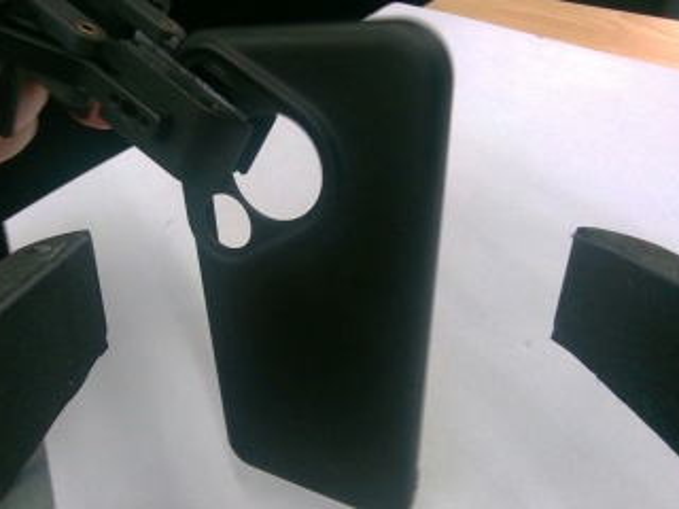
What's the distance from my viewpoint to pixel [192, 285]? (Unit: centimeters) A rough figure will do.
About 32 cm.

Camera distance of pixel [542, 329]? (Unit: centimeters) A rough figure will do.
About 24 cm.

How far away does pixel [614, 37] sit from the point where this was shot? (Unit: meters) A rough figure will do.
About 0.44 m.

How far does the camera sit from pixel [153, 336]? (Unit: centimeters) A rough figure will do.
About 29 cm.

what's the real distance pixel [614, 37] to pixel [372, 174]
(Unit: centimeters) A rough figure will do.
About 45 cm.

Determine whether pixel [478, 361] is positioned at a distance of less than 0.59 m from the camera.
Yes.

